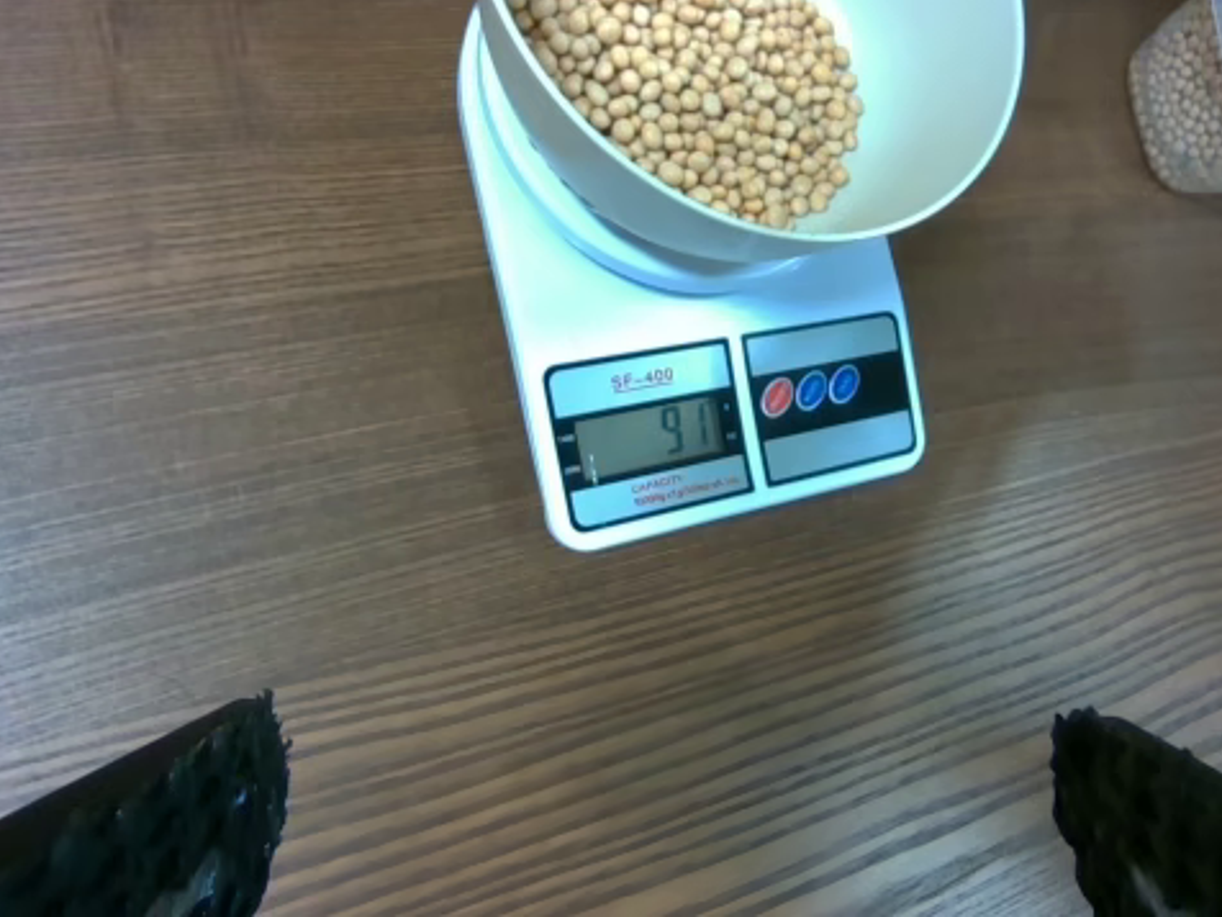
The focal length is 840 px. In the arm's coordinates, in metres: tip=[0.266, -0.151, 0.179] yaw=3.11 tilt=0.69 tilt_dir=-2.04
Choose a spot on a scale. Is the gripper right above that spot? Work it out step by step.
Scale: pixel (720, 376)
Spot straight below the gripper: (493, 647)
Offset right in the picture ~ 0.072 m
Offset up in the picture ~ 0.093 m
Picture right, in the arm's axes = (cos(yaw), sin(yaw)) = (cos(3.11), sin(3.11)) = (-1.000, 0.032)
Picture up, in the arm's axes = (-sin(yaw), cos(yaw)) = (-0.032, -1.000)
Move = offset right * picture right + offset up * picture up = 0.072 * (-1.000, 0.032) + 0.093 * (-0.032, -1.000) = (-0.075, -0.091) m
Target = tip + move = (0.266, -0.151) + (-0.075, -0.091) = (0.191, -0.242) m
Distance to move = sqrt((-0.075)**2 + (-0.091)**2) = 0.118 m
Lined up (within 0.02 m)? 0.118 >= 0.02, so no
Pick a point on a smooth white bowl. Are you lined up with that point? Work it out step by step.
Smooth white bowl: pixel (935, 42)
Spot straight below the gripper: (493, 647)
Offset right in the picture ~ 0.128 m
Offset up in the picture ~ 0.200 m
Picture right, in the arm's axes = (cos(yaw), sin(yaw)) = (cos(3.11), sin(3.11)) = (-1.000, 0.032)
Picture up, in the arm's axes = (-sin(yaw), cos(yaw)) = (-0.032, -1.000)
Move = offset right * picture right + offset up * picture up = 0.128 * (-1.000, 0.032) + 0.200 * (-0.032, -1.000) = (-0.134, -0.196) m
Target = tip + move = (0.266, -0.151) + (-0.134, -0.196) = (0.132, -0.347) m
Distance to move = sqrt((-0.134)**2 + (-0.196)**2) = 0.237 m
Lined up (within 0.02 m)? 0.237 >= 0.02, so no
